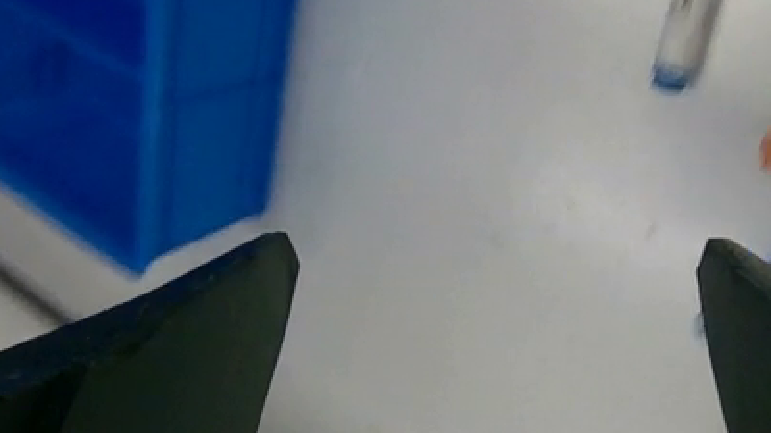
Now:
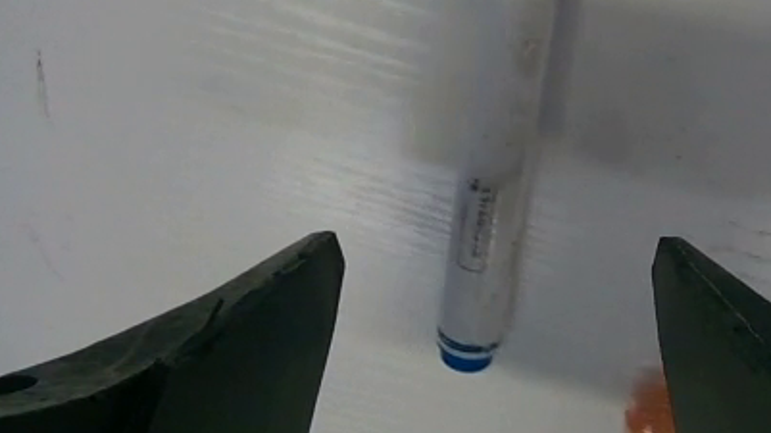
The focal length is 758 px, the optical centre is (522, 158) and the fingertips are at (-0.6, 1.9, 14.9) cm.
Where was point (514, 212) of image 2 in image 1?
out of view
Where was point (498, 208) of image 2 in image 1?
out of view
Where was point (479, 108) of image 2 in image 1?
out of view
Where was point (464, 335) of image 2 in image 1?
[669, 62]
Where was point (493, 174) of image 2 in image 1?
out of view
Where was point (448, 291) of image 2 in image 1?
[664, 30]
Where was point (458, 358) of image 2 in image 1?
[663, 76]
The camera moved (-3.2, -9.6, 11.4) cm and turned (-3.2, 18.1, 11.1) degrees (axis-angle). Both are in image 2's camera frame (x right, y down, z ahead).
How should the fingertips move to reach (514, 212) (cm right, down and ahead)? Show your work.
Match in image 1: out of view, so can't triangulate
Depth by eye ≈ 16.7 cm
Right of the camera = (x - centre x) · depth / focal length = (514 - 522) · 16.7 / 758 = -0.2 cm
Down from the camera = (y - centre y) · depth / focal length = (212 - 158) · 16.7 / 758 = 1.2 cm
Offset = (right, down, depth) - fingertips = (-0.2, 1.2, 16.7) - (-0.6, 1.9, 14.9) = (0.4, -0.7, 1.8) cm
Would closing now pinch that exact spot? no
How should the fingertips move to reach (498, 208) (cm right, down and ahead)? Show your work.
Match in image 1: out of view, so can't triangulate
Depth by eye ≈ 16.5 cm
Right of the camera = (x - centre x) · depth / focal length = (498 - 522) · 16.5 / 758 = -0.5 cm
Down from the camera = (y - centre y) · depth / focal length = (208 - 158) · 16.5 / 758 = 1.1 cm
Offset = (right, down, depth) - fingertips = (-0.5, 1.1, 16.5) - (-0.6, 1.9, 14.9) = (0.1, -0.8, 1.6) cm
Would closing now pinch that exact spot? no
